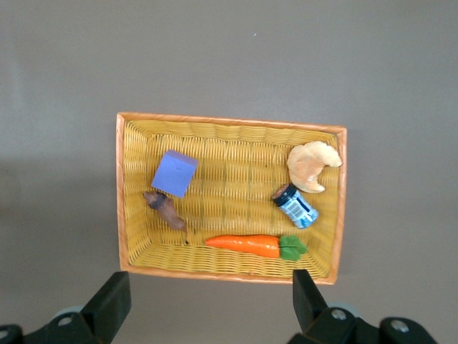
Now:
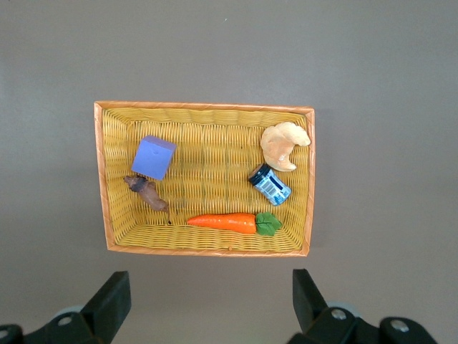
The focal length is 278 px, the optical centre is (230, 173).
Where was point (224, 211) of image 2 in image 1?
[245, 232]
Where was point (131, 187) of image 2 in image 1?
[150, 204]
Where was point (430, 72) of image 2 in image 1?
out of view
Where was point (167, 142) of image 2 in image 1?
[189, 158]
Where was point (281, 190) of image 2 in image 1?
[308, 212]
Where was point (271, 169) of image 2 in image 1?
[297, 190]
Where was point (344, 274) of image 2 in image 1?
[370, 304]
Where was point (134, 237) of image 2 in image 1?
[149, 257]
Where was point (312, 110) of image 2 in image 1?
[344, 129]
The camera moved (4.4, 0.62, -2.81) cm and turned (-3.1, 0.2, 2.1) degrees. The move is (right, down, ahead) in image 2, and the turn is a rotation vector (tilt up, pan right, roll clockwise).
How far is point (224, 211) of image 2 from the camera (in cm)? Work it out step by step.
Same point in image 1: (245, 232)
Lens distortion: small
Corrected for the turn = (245, 232) rotated by (3.1, -0.2, -2.1) degrees = (246, 216)
Shift in x = 246 - 224 = 22 px
Pixels from centre = 246 - 230 = 16 px
Depth = (focal length * move right - pixels from centre * move ahead) / shift = (278 * 4.4 - 16 * (-2.81)) / 22 = (1223.2 - (-44.96)) / 22 = 1268.16 / 22 = 57.6 cm
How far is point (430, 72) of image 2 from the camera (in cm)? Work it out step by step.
Same point in image 1: out of view, so can't triangulate
Depth by eye: about 54.4 cm
